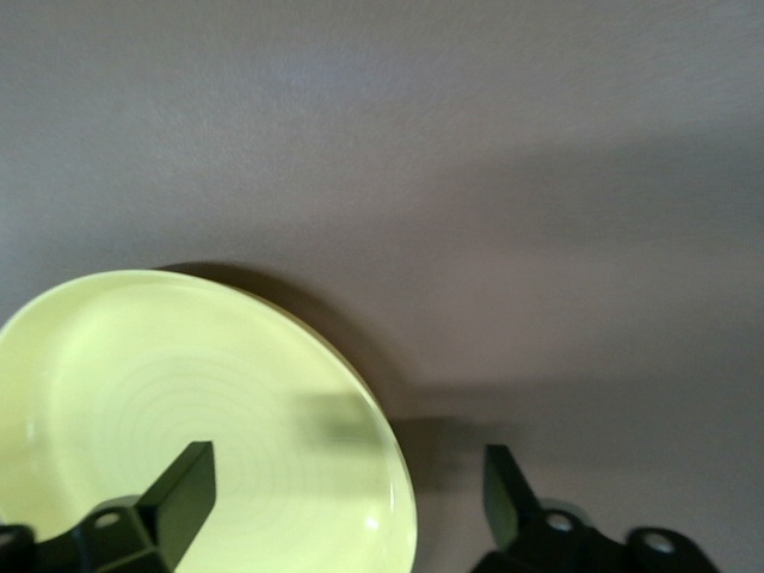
Is the yellow plate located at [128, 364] left or right of the gripper, and by how much, in cm?
Left by 9 cm.

What is the depth gap between the gripper fingertips and the yellow plate, along the approach direction only, in cm?
Around 2 cm.

To get the yellow plate straight ahead of the gripper, up or down in its camera view?
Up.

